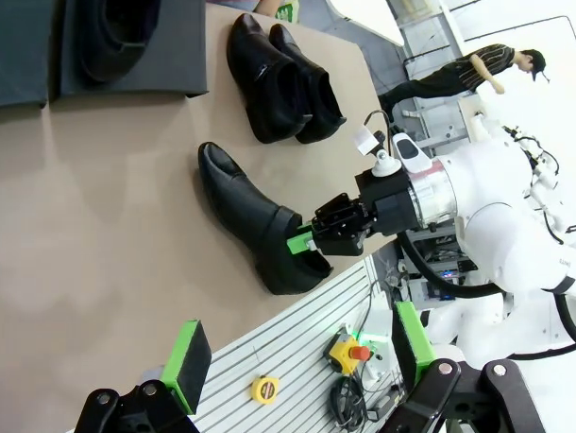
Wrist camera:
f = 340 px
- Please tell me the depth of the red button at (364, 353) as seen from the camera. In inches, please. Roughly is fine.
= 31
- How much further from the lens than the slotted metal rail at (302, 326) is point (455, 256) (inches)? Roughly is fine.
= 69
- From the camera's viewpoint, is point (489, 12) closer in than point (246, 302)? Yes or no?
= no
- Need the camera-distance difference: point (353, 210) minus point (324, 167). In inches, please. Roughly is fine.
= -11
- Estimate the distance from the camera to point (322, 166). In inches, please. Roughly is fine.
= 29
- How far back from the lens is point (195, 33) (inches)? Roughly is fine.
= 17
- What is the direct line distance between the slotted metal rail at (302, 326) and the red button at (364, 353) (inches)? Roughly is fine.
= 7
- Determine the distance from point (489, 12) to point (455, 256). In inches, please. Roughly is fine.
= 130
